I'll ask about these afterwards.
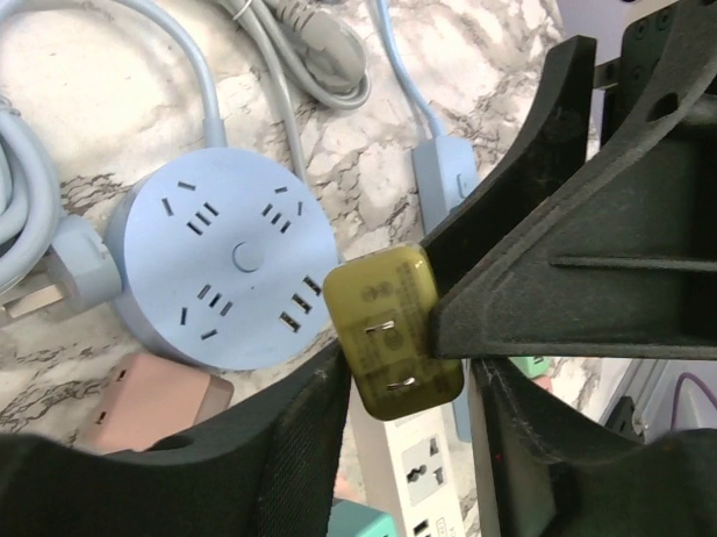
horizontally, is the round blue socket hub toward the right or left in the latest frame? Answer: Left.
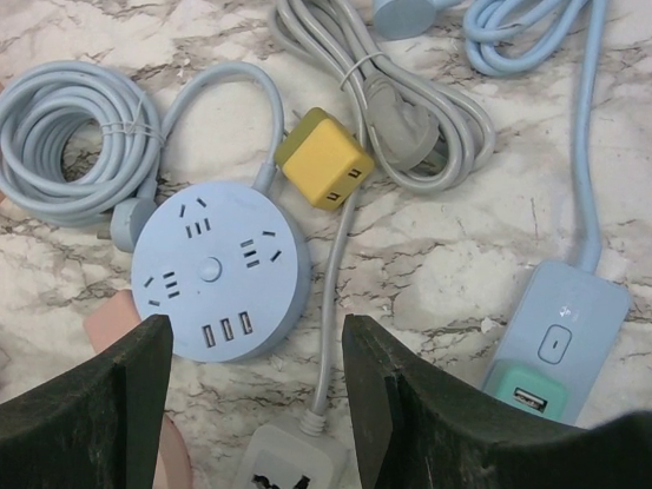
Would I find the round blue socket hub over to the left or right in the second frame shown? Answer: Left.
